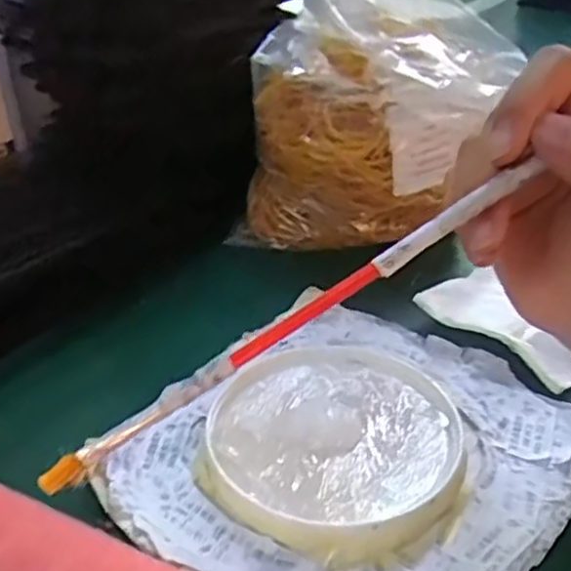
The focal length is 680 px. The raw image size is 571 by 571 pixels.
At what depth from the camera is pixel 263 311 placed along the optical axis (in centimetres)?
49.8

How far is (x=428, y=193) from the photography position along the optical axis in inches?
18.35

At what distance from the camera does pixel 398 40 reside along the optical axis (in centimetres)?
43.1

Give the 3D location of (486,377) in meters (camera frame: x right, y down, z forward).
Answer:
(0.111, 0.051, 0.370)

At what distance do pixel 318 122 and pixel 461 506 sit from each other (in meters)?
0.27

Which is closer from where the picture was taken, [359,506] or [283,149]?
[359,506]

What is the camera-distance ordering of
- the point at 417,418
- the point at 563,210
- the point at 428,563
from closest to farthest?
the point at 563,210 < the point at 428,563 < the point at 417,418

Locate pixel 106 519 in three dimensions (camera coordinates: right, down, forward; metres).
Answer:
(-0.077, 0.101, 0.291)

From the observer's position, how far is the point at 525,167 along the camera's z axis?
0.719 feet

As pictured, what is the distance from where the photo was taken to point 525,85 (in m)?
0.22

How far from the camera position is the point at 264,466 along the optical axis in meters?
0.30

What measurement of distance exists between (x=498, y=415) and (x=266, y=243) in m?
0.22

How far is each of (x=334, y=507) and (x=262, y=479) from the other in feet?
0.11

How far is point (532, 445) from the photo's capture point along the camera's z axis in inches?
12.82

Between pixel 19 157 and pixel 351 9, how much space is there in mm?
270

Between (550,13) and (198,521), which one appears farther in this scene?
(550,13)

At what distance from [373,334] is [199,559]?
175mm

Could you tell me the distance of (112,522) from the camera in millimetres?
290

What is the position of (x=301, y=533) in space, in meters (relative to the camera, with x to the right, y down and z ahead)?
(0.006, 0.101, 0.271)

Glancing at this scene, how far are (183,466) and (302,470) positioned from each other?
0.191ft

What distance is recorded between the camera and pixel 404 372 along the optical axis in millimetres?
354

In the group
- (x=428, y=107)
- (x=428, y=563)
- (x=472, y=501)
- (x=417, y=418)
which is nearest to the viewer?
(x=428, y=563)

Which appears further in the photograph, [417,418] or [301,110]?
[301,110]
